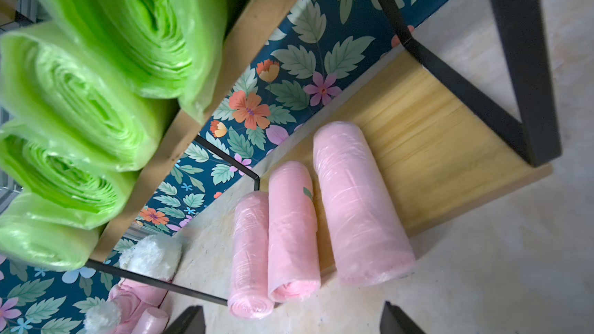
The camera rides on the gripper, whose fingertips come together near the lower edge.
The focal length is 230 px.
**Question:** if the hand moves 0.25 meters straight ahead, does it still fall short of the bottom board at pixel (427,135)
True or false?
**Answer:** false

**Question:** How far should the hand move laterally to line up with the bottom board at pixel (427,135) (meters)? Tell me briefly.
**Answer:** Maybe 0.120 meters to the right.

